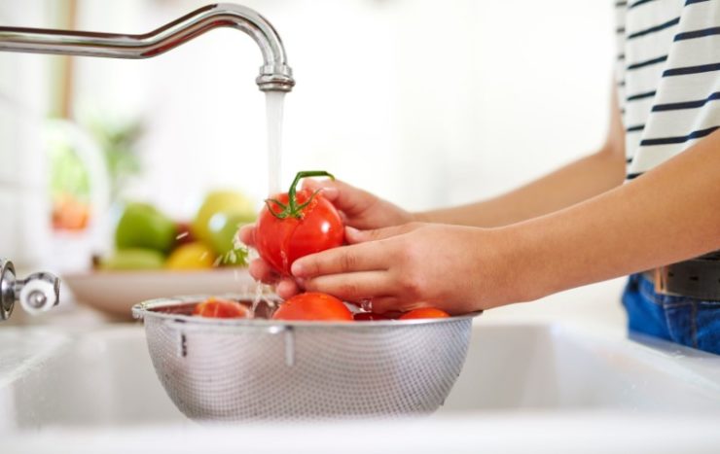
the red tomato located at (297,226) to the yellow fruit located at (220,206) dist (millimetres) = 636
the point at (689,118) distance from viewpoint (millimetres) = 1039
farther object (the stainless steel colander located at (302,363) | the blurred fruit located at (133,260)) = blurred fruit
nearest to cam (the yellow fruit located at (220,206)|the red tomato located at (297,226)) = red tomato
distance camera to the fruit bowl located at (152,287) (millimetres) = 1406
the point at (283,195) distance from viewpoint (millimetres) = 990
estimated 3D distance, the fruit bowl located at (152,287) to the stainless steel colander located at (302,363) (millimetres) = 565
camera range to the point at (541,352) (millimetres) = 1221
